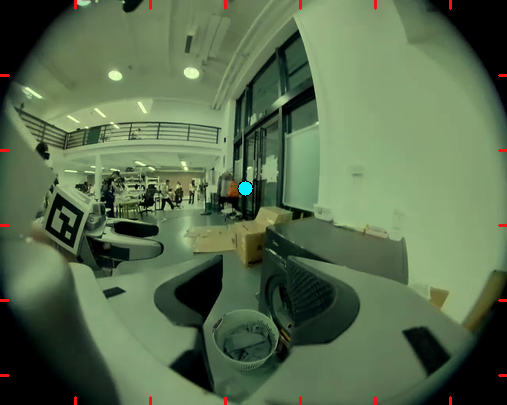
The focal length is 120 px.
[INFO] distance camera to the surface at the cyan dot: 11.2 ft.
